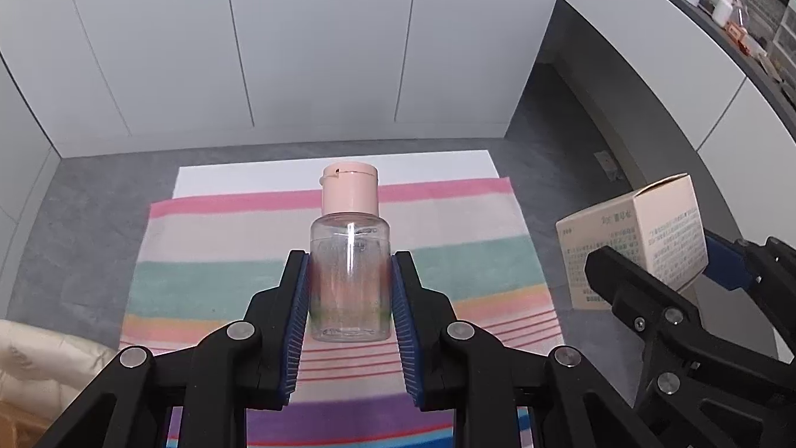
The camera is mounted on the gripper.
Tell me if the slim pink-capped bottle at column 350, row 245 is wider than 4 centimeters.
no

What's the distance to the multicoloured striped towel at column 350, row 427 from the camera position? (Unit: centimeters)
Close to 33.4 centimeters.

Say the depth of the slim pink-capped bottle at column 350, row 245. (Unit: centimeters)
Roughly 11.1 centimeters from the viewpoint.

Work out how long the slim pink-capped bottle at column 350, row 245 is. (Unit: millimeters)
Roughly 61 millimeters.

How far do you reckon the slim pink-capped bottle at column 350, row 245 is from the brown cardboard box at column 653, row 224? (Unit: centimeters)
It's about 10.9 centimeters.

